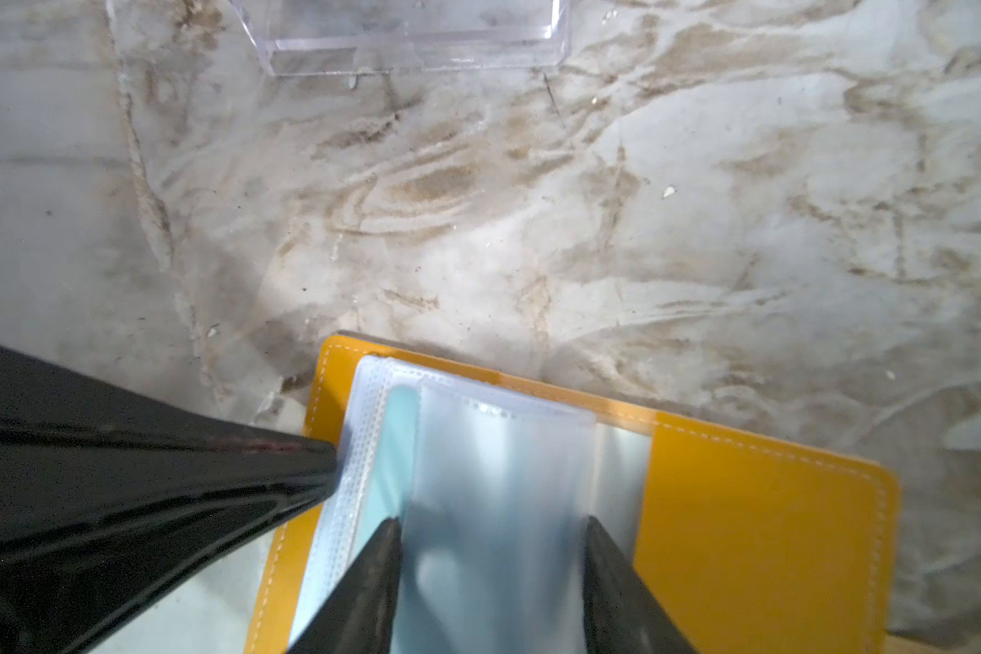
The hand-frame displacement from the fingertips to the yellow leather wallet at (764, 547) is 2.7 inches to the right, 0.0 inches down and 0.1 inches back.
